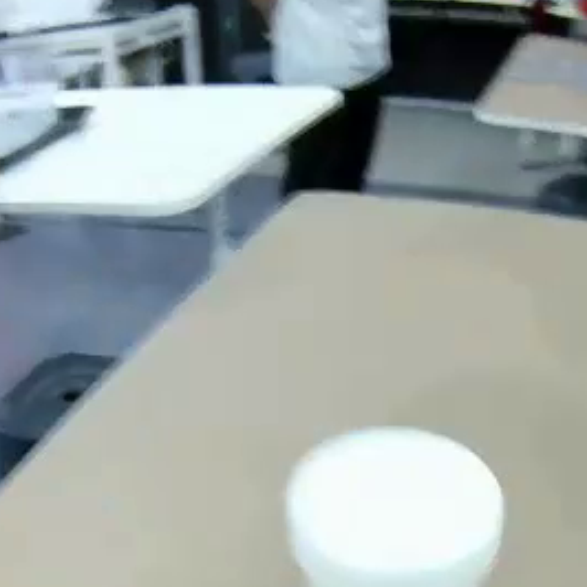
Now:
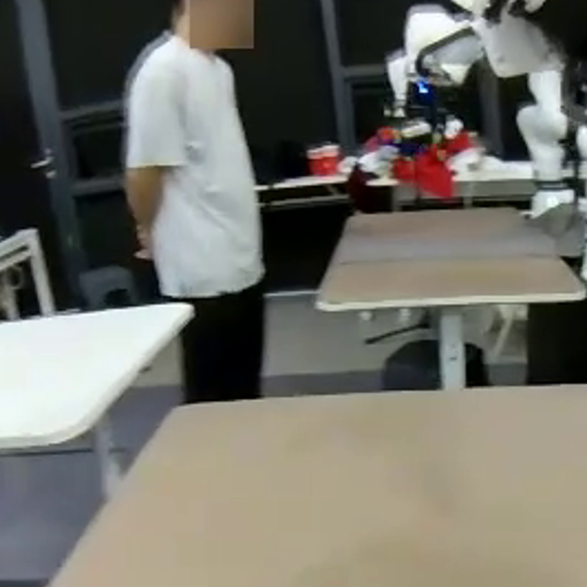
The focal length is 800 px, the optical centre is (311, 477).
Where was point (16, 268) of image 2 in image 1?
[168, 43]
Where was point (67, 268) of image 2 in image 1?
[221, 49]
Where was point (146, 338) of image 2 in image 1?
[283, 120]
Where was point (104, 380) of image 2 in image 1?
[227, 156]
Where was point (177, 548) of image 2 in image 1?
[265, 345]
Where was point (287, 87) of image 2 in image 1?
out of view
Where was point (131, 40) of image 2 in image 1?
out of view
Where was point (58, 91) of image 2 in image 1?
out of view
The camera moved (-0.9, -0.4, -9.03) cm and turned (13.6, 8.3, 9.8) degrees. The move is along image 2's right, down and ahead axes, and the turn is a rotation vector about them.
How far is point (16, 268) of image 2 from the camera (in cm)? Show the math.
In image 1: (168, 43)
Lens distortion: too large to triangulate
Estimated depth ~ 376.4 cm
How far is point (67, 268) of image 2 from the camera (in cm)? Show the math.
In image 1: (221, 49)
Lens distortion: too large to triangulate
Estimated depth ~ 457.9 cm
